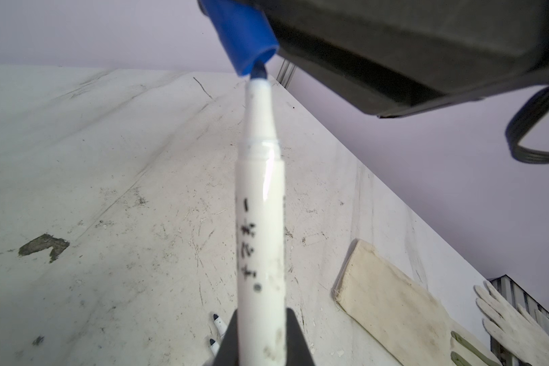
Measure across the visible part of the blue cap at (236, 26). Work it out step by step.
Real size ≈ 1.3 cm
Opposite edges: (218, 36), (261, 13)
Apparent size = sqrt((261 - 218)^2 + (36 - 13)^2) = 49 px
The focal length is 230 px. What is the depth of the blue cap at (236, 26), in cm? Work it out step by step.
Depth = focal length * real size / apparent size = 230 * 1.3 / 49 = 6.1 cm
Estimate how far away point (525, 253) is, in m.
0.476
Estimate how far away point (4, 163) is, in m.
0.228
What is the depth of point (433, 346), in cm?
29.8
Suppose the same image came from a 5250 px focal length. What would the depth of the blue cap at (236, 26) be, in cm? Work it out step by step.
Depth = focal length * real size / apparent size = 5250 * 1.3 / 49 = 139.3 cm
